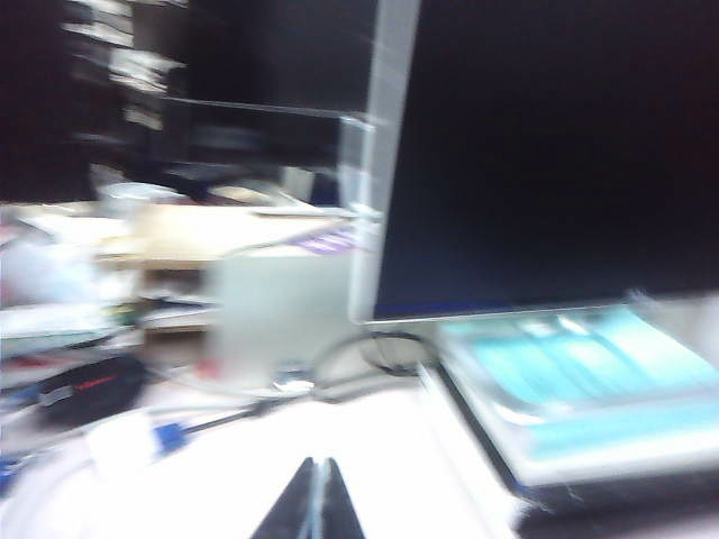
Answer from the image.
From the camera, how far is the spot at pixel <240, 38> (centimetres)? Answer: ~74.9 cm
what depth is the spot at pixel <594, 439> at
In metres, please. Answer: ~0.437 m
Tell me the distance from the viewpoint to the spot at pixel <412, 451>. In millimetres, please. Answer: ~514 mm
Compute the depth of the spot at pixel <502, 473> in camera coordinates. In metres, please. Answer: ~0.434 m
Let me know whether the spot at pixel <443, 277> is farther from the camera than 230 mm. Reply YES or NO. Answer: YES
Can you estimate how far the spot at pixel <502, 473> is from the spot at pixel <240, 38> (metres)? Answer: ~0.671 m
